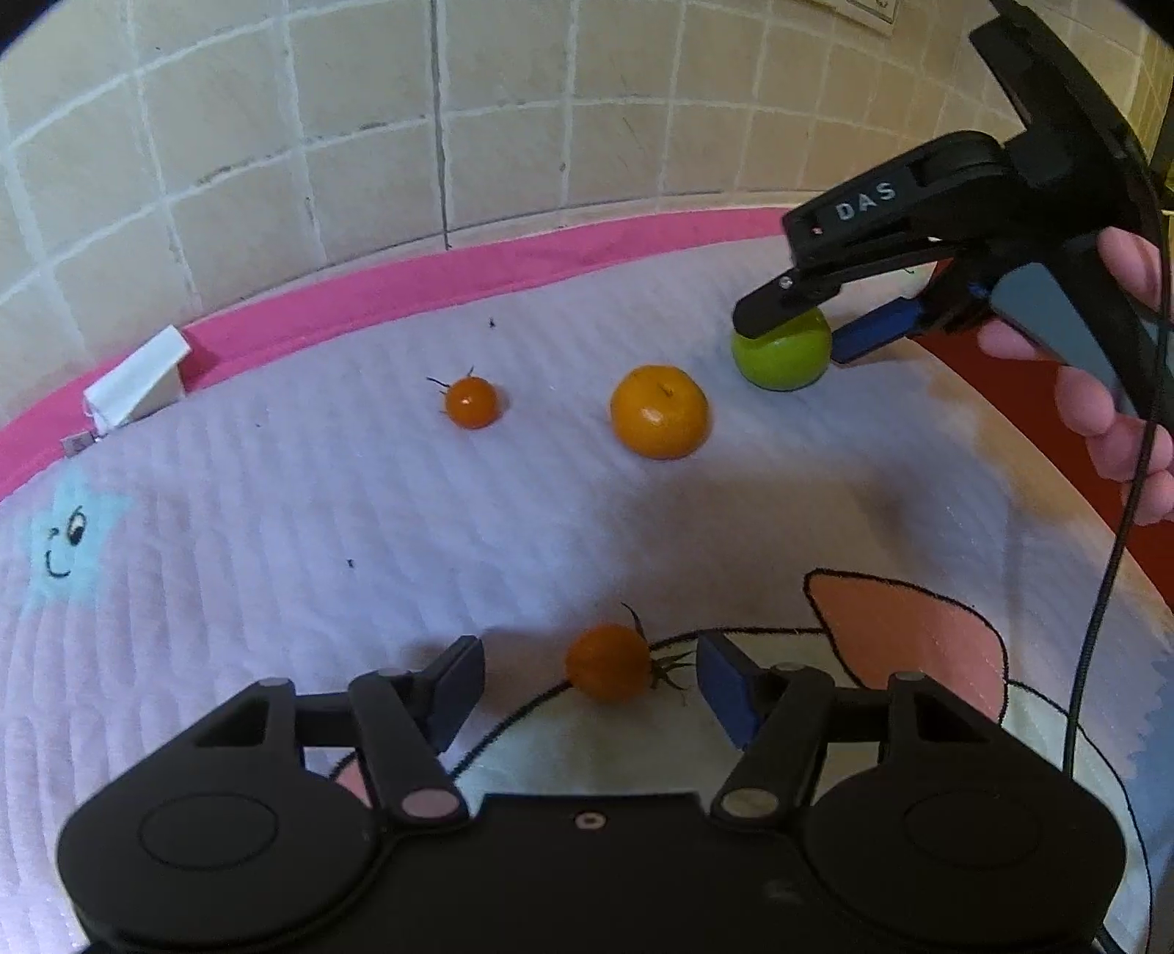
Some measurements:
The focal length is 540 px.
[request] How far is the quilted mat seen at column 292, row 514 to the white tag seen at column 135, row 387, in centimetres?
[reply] 12.0 cm
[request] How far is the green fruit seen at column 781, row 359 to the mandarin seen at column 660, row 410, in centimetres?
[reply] 7.5 cm
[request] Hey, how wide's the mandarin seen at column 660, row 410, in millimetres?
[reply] 40 mm
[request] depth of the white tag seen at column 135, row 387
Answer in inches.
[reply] 7.2 in
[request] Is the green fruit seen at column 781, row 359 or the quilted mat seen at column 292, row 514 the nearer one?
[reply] the quilted mat
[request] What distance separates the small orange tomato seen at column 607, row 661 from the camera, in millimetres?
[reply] 145 mm
